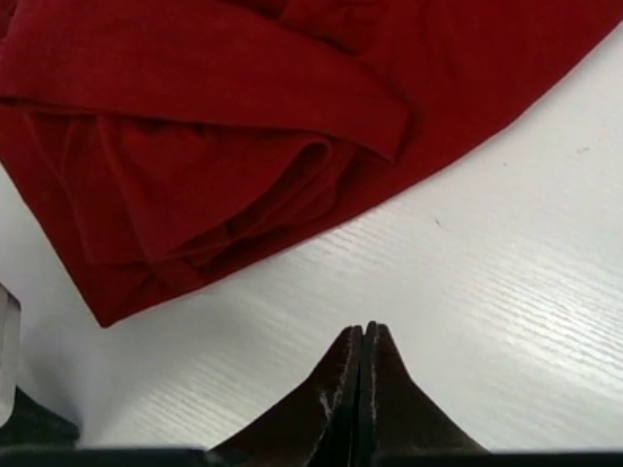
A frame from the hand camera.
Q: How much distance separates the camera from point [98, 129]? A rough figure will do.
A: Somewhere near 0.26 m.
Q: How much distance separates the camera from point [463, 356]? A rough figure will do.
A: Somewhere near 0.28 m.
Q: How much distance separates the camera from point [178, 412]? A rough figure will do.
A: Somewhere near 0.30 m.
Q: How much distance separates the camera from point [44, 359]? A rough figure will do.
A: Somewhere near 0.32 m.
